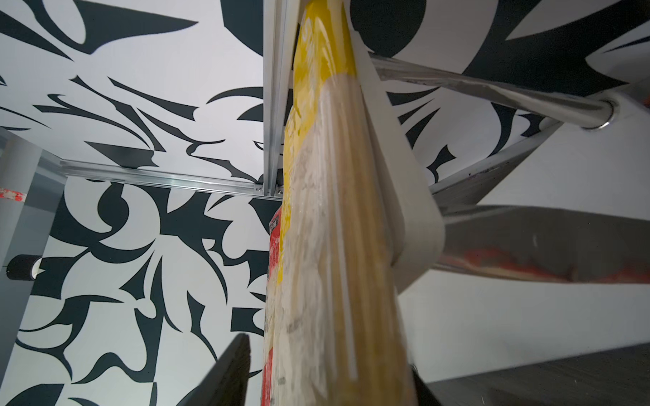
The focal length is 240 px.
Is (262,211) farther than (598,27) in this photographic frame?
Yes

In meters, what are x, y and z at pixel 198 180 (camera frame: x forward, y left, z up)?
(0.656, 0.354, 0.057)

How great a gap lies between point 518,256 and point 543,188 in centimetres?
26.6

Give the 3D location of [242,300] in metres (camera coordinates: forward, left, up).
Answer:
(0.643, 0.225, -0.246)

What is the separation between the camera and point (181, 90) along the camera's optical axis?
341 millimetres

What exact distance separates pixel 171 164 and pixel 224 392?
645mm

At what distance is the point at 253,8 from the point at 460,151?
0.425m

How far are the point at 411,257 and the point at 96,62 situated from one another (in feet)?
1.407

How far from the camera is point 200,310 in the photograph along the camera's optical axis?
612 millimetres

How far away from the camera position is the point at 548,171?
0.305 m

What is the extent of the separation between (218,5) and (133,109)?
10.26 inches

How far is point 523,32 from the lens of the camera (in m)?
0.260

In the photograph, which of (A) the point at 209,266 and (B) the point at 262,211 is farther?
(B) the point at 262,211

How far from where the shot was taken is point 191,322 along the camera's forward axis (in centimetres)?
60.1

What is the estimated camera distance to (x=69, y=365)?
1.710 feet

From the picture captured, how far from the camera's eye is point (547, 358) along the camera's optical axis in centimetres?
28.7

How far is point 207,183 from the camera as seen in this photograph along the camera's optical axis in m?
0.663

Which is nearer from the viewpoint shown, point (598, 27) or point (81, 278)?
point (598, 27)

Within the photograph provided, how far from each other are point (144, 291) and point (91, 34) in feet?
1.788

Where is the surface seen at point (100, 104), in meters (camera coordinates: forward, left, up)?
(0.372, 0.362, 0.149)

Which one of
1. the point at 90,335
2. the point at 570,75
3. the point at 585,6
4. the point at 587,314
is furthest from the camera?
the point at 90,335

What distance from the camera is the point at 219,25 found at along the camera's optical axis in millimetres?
252

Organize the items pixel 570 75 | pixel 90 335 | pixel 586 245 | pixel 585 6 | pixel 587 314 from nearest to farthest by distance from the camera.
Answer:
1. pixel 586 245
2. pixel 585 6
3. pixel 587 314
4. pixel 570 75
5. pixel 90 335
